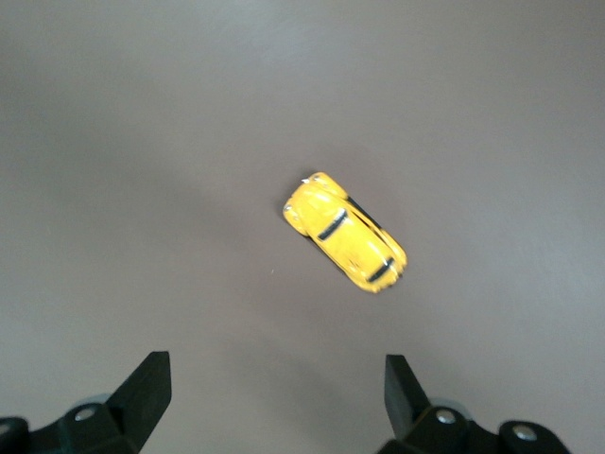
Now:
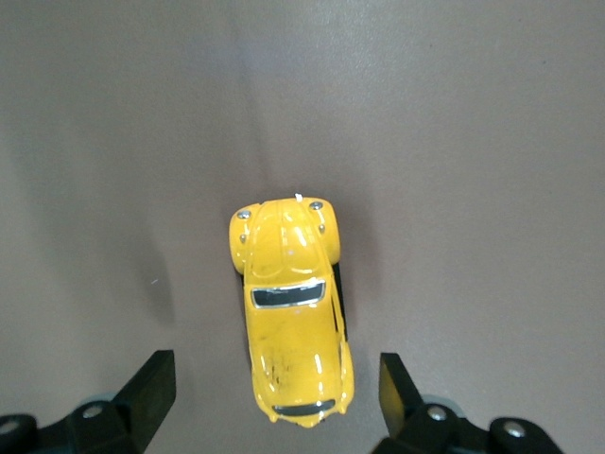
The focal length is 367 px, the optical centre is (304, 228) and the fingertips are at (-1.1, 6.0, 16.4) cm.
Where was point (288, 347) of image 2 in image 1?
[350, 246]
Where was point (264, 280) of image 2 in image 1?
[318, 228]
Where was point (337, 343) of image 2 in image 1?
[373, 231]
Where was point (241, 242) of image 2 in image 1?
[296, 220]
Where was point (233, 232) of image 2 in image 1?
[288, 219]
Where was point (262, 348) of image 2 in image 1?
[340, 256]
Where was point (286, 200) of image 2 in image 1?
[301, 186]
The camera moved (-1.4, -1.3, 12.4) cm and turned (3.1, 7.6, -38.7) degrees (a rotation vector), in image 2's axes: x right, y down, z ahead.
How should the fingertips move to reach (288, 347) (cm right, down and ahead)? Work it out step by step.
Match in image 1: (350, 246)
Lens distortion: small
Corrected for the turn = (350, 246) rotated by (-3.1, -7.6, 38.7) degrees = (277, 273)
Disparity in y = 273 - 347 = -74 px
Pixels from centre = 273 - 228 = 45 px
Depth = (focal length * move down - pixels from centre * move ahead) / disparity = (367 * (-1.3) - 45 * 12.4) / (-74) = (-477.1 - 558) / (-74) = -1035.1 / (-74) = 14.0 cm
Right of the camera = (x - centre x) * depth / focal length = (288 - 304) * 14.0 / 367 = -0.6 cm
Down from the camera = (y - centre y) * depth / focal length = (347 - 228) * 14.0 / 367 = 4.5 cm
Offset = (right, down, depth) - fingertips = (-0.6, 4.5, 14.0) - (-1.1, 6.0, 16.4) = (0.5, -1.5, -2.4) cm
Between the fingers? maybe
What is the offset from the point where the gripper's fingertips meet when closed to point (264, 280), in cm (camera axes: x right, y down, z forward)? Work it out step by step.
Match in image 1: (318, 228)
Lens distortion: small
Corrected for the turn = (318, 228) rotated by (-3.1, -7.6, 38.7) degrees = (263, 239)
Disparity in y = 239 - 280 = -41 px
Pixels from centre = 239 - 228 = 11 px
Depth = (focal length * move down - pixels from centre * move ahead) / disparity = (367 * (-1.3) - 11 * 12.4) / (-41) = (-477.1 - 136.4) / (-41) = -613.5 / (-41) = 15.0 cm
Right of the camera = (x - centre x) * depth / focal length = (264 - 304) * 15.0 / 367 = -1.6 cm
Down from the camera = (y - centre y) * depth / focal length = (280 - 228) * 15.0 / 367 = 2.1 cm
Offset = (right, down, depth) - fingertips = (-1.6, 2.1, 15.0) - (-1.1, 6.0, 16.4) = (-0.5, -3.9, -1.4) cm
Between the fingers? no
